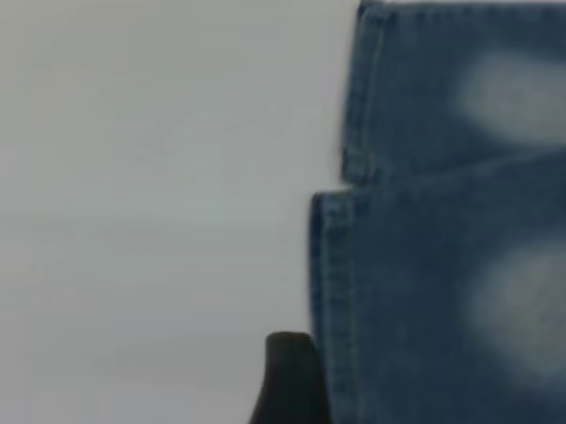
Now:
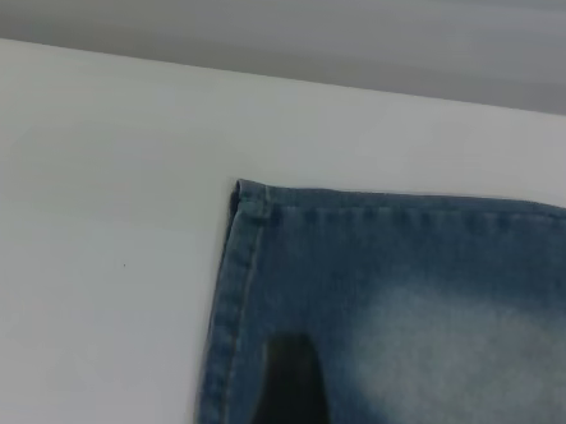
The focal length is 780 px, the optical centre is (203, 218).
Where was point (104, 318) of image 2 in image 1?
[270, 82]
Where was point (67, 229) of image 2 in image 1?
[239, 33]
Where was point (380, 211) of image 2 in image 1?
[474, 9]
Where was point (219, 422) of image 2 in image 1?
[359, 136]
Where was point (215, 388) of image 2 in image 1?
[355, 118]
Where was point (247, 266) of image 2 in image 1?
[373, 48]
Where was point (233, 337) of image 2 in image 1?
[366, 90]
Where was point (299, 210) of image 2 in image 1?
[411, 12]
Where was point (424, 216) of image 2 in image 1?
[510, 11]
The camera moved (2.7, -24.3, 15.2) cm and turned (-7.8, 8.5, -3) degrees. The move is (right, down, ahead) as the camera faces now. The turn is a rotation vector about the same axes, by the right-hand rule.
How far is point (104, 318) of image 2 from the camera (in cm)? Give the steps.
In image 1: (270, 82)
Lens distortion: small
Without the rotation = (270, 82) rotated by (7.8, -8.5, 3) degrees = (164, -30)
Disparity in y = -30 − 318 = -348 px
Pixels from centre = -30 − 218 = -248 px
Depth = (focal length × move down − pixels from centre × move ahead) / disparity = (780 × (-24.3) − (-248) × 15.2) / (-348) = (-18954 − (-3769.6)) / (-348) = -15184.4 / (-348) = 43.6 cm
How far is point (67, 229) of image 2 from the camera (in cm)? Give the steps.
In image 1: (239, 33)
Lens distortion: small
Without the rotation = (239, 33) rotated by (7.8, -8.5, 3) degrees = (135, -85)
Disparity in y = -85 − 229 = -314 px
Pixels from centre = -85 − 218 = -303 px
Depth = (focal length × move down − pixels from centre × move ahead) / disparity = (780 × (-24.3) − (-303) × 15.2) / (-314) = (-18954 − (-4605.6)) / (-314) = -14348.4 / (-314) = 45.7 cm
